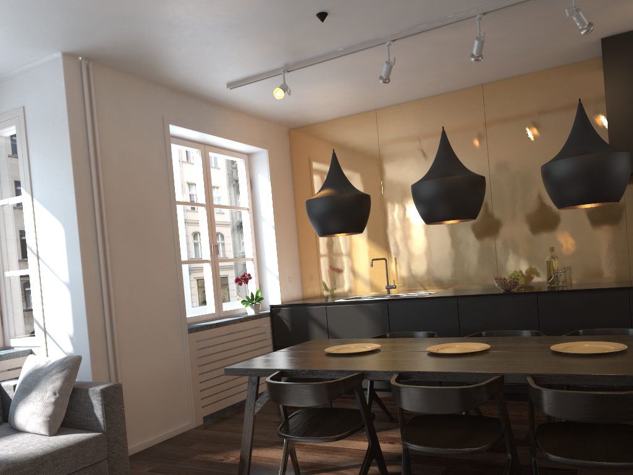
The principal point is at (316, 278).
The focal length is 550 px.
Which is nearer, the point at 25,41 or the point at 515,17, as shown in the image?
the point at 25,41

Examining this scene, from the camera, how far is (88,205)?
374cm

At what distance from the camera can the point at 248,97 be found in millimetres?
4887

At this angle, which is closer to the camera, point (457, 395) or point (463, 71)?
point (457, 395)

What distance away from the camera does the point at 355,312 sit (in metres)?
5.07

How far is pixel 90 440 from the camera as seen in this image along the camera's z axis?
2973 millimetres

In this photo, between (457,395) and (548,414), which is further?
(457,395)

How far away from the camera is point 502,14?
363 cm

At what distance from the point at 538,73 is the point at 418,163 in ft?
4.27

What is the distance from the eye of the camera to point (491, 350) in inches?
120

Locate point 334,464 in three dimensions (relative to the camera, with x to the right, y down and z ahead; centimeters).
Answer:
(11, 115, 338)

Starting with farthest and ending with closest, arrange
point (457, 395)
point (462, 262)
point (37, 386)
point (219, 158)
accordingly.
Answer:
point (219, 158) > point (462, 262) > point (37, 386) > point (457, 395)

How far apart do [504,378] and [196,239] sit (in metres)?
48.6

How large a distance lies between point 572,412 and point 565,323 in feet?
7.70

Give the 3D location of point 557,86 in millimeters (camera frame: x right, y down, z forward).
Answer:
(2103, -1679, 4774)

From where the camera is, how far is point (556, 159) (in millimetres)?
2687

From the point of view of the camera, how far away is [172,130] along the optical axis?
4.66 m

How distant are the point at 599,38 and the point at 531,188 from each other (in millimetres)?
1285

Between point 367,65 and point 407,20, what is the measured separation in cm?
77

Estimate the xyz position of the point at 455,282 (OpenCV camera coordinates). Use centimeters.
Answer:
(135, 4, 530)

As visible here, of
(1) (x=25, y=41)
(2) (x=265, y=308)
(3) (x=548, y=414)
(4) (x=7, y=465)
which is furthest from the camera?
(2) (x=265, y=308)

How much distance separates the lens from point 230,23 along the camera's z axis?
342cm

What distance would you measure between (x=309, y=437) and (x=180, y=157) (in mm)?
49687
